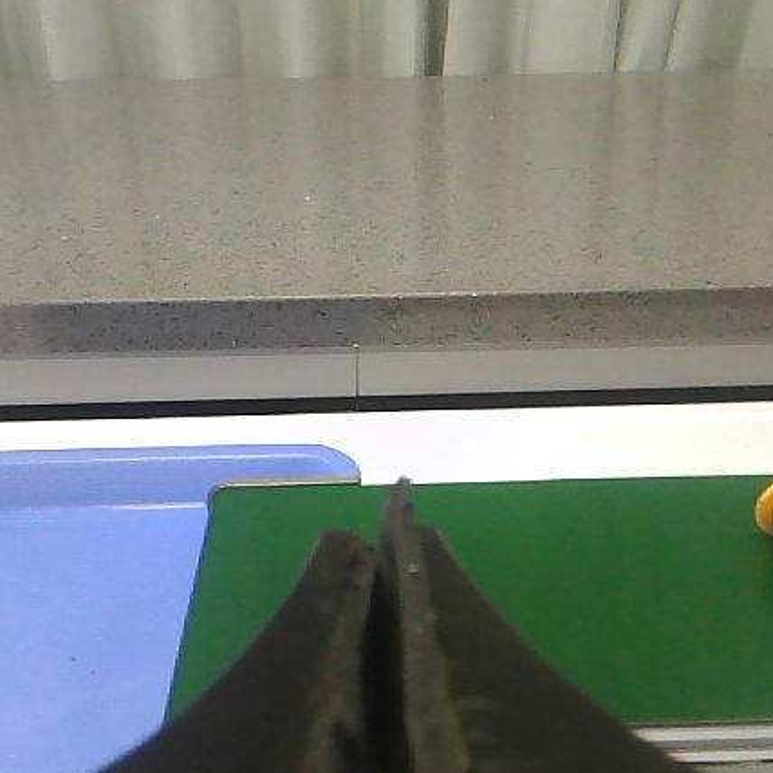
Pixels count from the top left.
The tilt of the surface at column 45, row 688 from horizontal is 1°.
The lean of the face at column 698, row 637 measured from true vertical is 88°.
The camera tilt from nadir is 58°.
